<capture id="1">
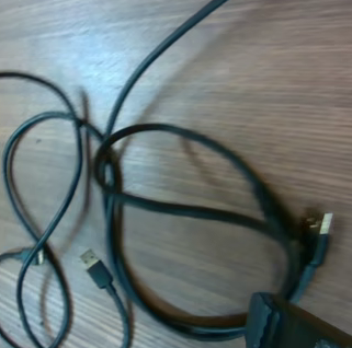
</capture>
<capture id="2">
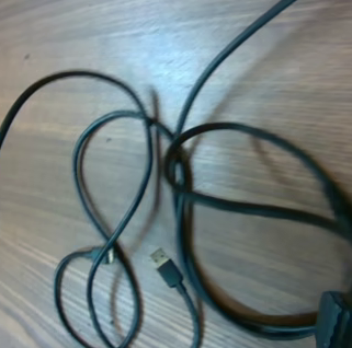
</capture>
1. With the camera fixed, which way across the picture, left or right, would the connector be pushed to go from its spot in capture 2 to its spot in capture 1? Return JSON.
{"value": "left"}
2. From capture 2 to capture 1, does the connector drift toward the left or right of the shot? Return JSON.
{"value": "left"}
